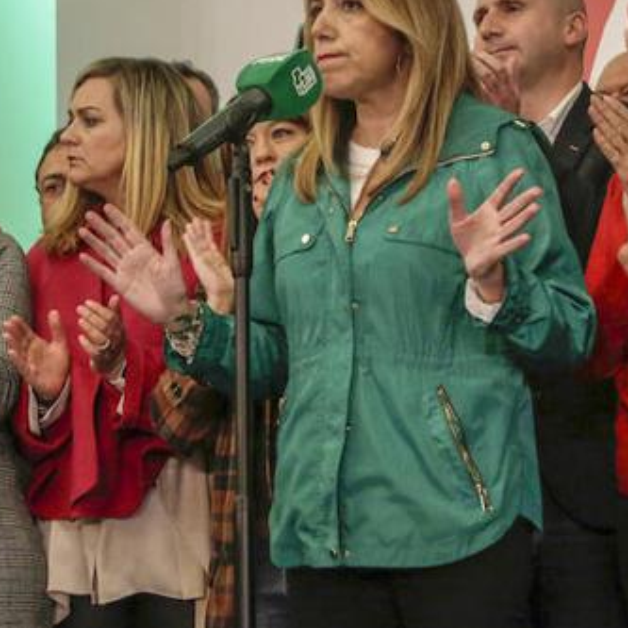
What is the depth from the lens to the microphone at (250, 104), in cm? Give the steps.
Edges: (173, 150), (323, 84)
Physical size across the line of sight ≈ 25.4 cm
Size in the image = √((323 - 173)² + (150 - 84)²) = 164 px
Focal length ≈ 1710 px
Depth = focal length · physical size / size in the image = 1710 · 25.4 / 164 = 264.8 cm
